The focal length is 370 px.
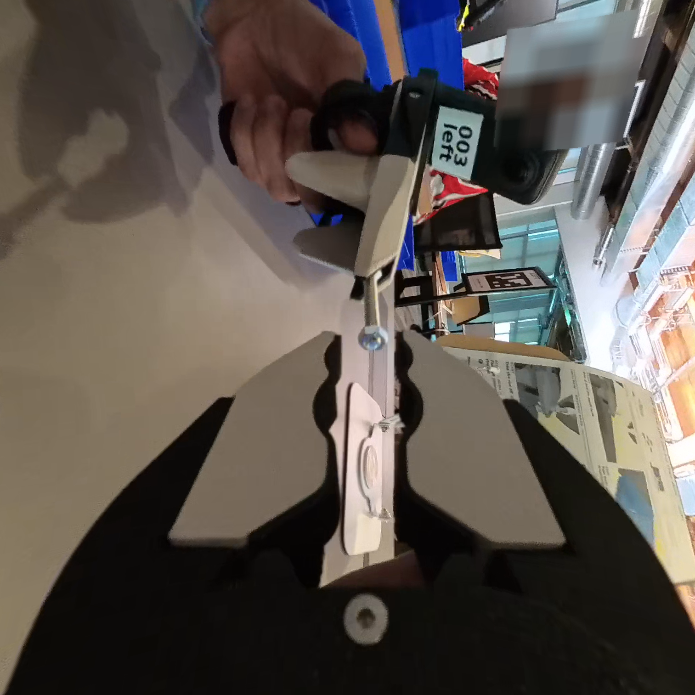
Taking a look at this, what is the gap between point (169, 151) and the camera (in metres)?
0.251

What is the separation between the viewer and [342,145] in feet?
0.621

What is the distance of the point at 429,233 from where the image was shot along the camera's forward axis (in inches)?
68.52

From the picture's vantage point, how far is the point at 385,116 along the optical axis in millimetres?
179

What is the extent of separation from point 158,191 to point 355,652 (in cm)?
26.1

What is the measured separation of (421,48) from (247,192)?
604 millimetres

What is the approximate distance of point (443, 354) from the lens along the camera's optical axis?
4.32 inches

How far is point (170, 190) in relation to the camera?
0.247 meters

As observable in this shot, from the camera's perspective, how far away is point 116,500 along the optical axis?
70mm

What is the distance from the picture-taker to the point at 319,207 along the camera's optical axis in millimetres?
224

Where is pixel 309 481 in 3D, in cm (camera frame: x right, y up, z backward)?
(-0.7, -2.6, -7.2)

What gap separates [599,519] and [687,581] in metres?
0.638

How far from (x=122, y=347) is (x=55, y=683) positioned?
178 millimetres

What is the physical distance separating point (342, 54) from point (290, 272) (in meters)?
0.215

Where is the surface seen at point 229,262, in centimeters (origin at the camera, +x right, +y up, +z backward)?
(-8.9, 6.6, -29.7)

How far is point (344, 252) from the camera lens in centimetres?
20.1

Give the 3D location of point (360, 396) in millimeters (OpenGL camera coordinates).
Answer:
(22, -74, -551)

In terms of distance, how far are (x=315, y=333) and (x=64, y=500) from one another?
0.972 feet
